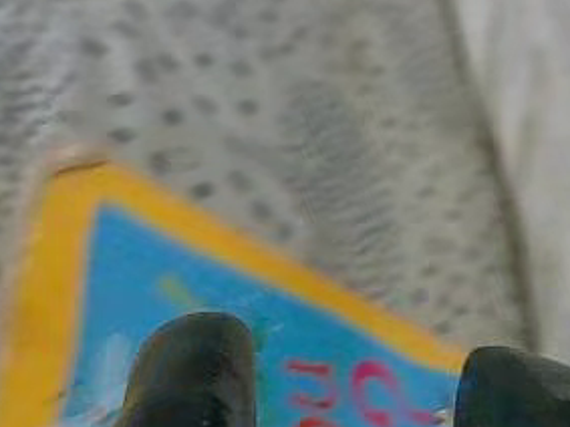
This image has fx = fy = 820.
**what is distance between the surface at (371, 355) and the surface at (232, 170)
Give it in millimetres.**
79 millimetres

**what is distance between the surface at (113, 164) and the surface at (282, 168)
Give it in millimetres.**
74 millimetres

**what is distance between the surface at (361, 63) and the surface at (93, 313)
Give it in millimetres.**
214 millimetres

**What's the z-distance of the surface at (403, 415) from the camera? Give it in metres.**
0.271 metres

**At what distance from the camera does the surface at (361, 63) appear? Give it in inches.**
15.1 inches

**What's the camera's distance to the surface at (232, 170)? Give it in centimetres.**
28.3 centimetres

